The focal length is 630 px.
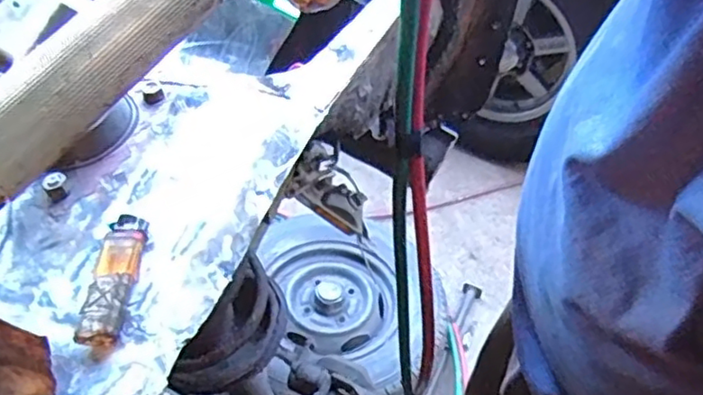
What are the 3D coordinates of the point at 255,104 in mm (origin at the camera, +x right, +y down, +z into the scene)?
(-69, -67, 449)

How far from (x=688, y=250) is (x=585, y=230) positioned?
0.053 metres

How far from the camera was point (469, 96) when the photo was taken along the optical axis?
88.1 cm

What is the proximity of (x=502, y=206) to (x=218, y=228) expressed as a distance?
63.31 inches

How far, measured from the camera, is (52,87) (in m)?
0.187

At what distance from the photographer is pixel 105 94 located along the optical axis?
0.652ft

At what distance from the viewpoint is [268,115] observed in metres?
0.440

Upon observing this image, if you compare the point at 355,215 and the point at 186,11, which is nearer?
the point at 186,11

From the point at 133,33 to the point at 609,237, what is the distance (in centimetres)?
24.6

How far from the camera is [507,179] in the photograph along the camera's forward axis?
200.0cm

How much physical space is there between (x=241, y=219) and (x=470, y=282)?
136.5 cm

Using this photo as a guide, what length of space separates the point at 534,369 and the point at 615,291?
18.3 centimetres

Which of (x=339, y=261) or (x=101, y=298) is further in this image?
(x=339, y=261)

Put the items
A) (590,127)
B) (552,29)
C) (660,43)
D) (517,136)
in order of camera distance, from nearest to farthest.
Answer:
(660,43)
(590,127)
(552,29)
(517,136)

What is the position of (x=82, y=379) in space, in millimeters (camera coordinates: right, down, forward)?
(-144, 98, 337)

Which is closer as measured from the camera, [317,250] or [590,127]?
[590,127]

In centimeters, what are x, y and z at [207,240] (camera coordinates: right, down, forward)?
(-8.7, 2.6, 37.9)

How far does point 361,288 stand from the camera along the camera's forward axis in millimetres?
1473

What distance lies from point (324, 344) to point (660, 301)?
1.113m

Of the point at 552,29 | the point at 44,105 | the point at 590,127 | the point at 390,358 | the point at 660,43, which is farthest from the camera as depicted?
the point at 552,29

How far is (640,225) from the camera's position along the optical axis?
0.313 metres

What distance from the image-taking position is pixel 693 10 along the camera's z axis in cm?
25.9

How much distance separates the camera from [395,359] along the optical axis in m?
1.289
